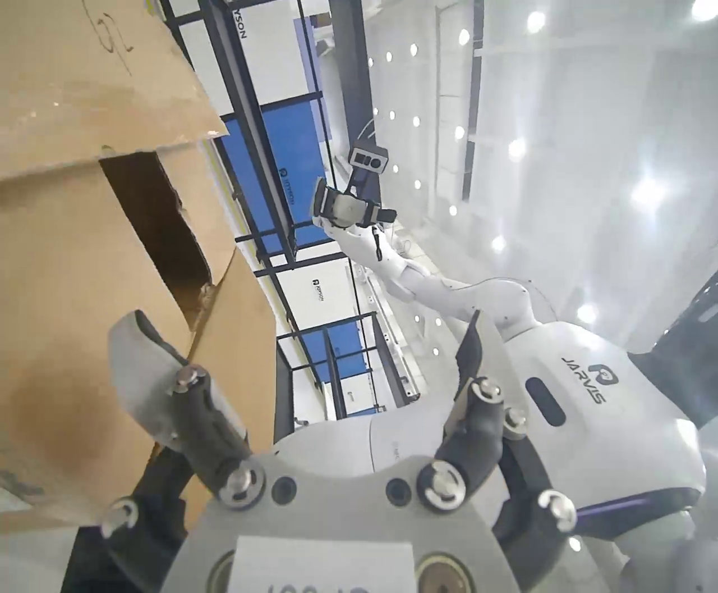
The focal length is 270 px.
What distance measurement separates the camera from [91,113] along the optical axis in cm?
9.5

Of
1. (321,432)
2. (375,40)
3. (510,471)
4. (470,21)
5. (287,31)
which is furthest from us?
(375,40)

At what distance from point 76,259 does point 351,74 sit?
909 mm

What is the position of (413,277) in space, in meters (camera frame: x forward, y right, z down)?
(0.722, 0.190, -0.063)

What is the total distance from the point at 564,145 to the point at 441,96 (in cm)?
226.3

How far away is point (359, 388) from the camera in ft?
14.59

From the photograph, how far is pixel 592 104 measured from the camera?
9.159 feet

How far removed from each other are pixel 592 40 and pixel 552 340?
4.32m

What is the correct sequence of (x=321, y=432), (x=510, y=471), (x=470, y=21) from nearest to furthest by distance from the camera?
(x=510, y=471)
(x=321, y=432)
(x=470, y=21)

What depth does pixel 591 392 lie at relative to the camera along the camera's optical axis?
315mm

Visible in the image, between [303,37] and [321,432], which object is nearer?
[321,432]

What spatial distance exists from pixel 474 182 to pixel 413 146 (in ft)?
5.12

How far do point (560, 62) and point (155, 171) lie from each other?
4727mm

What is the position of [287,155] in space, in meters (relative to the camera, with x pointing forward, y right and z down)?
(2.707, -0.570, -1.483)

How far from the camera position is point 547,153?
343.6cm

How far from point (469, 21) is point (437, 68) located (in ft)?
2.63

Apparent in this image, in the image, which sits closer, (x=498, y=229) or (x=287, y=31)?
(x=287, y=31)

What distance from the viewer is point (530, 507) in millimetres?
62

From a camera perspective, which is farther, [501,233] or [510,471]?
[501,233]

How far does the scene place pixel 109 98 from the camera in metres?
0.11

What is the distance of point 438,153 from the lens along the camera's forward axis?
4.97 m

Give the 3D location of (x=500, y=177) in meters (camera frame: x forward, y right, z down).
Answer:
(4.188, 2.523, -1.974)

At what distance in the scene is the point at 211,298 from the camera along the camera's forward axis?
0.798 feet
